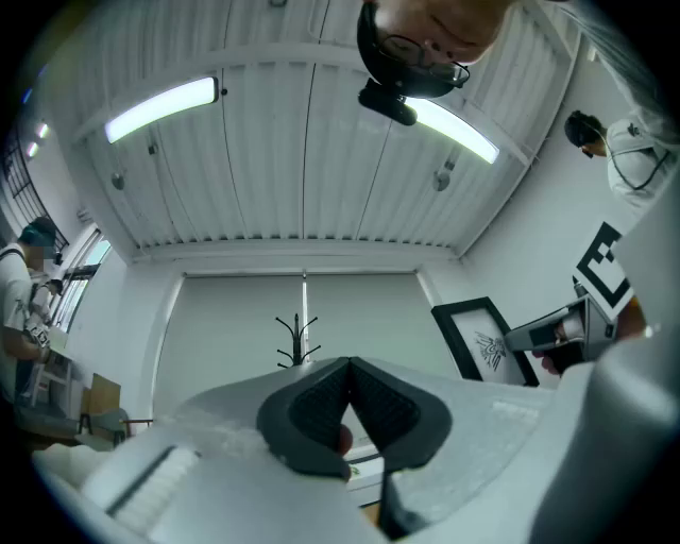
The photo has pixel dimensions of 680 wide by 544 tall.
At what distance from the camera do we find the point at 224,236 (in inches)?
68.10

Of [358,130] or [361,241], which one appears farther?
[361,241]

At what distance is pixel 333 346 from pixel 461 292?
193.5 centimetres

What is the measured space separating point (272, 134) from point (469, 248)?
314.7cm

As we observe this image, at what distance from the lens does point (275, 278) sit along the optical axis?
190.3 cm

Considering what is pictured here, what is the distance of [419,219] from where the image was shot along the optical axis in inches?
77.17

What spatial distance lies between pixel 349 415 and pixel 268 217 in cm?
217.6

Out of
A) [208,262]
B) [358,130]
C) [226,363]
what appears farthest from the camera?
[208,262]

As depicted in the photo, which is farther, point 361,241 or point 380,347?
point 361,241

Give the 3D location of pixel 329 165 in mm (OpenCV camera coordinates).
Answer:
(-124, -1031, 1318)

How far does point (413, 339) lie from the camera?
5.571ft

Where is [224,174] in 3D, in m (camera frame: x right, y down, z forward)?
(-1.126, -0.959, 1.166)

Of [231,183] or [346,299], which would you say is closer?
[231,183]

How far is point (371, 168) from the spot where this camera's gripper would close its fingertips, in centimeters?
170.5

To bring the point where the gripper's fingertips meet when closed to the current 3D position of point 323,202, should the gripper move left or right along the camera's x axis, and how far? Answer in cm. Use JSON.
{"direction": "left", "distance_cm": 22.0}

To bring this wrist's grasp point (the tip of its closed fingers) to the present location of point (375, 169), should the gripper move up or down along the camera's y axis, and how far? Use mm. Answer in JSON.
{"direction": "up", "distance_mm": 1103}

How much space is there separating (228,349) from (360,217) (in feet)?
6.697

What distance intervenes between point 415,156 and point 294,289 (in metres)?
1.965

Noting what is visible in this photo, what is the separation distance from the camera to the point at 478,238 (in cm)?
216.3

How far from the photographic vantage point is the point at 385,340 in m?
1.651

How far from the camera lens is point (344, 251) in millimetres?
1998

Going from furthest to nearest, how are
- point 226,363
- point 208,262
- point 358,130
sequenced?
point 208,262 > point 226,363 > point 358,130

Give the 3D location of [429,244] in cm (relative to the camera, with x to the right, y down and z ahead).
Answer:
(140.9, -49.8, 239.9)

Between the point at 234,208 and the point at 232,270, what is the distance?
761 mm

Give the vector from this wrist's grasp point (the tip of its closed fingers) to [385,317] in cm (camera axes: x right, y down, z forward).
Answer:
(48.8, 44.2, 171.7)

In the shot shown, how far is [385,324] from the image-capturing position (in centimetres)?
176.8

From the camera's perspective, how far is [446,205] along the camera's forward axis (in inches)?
71.14
